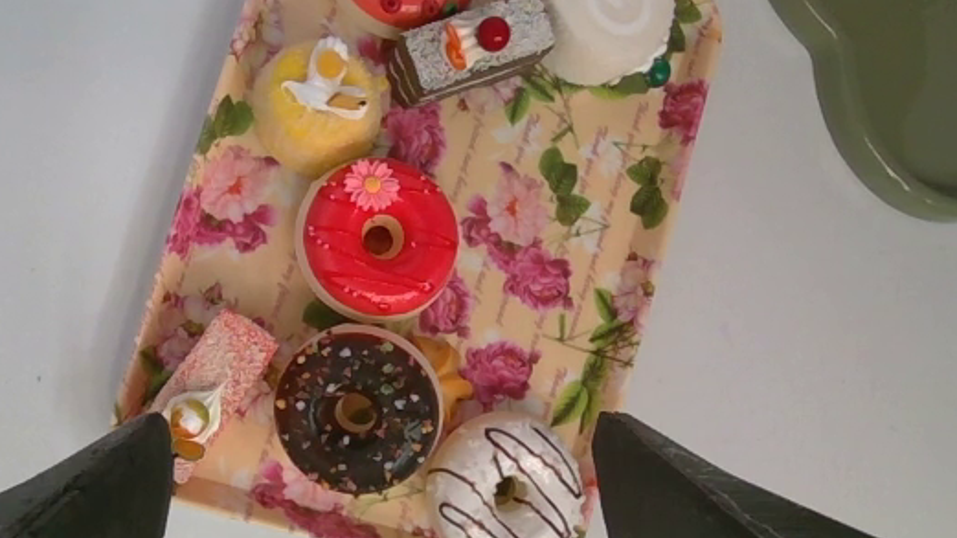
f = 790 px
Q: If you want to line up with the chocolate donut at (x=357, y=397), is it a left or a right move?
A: left
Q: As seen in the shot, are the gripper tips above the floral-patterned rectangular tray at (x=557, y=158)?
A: No.
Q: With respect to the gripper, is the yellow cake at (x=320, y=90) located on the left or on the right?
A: Left, no doubt.
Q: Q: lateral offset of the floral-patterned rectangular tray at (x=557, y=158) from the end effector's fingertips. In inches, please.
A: For the floral-patterned rectangular tray at (x=557, y=158): 3.1 inches to the right.
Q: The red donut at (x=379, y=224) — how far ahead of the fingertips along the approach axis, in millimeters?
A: 167 millimeters in the pointing direction.
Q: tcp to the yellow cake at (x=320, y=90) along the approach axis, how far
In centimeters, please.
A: The yellow cake at (x=320, y=90): 19.0 centimeters.
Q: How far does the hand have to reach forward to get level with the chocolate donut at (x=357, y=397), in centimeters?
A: That'd be 10.8 centimeters.
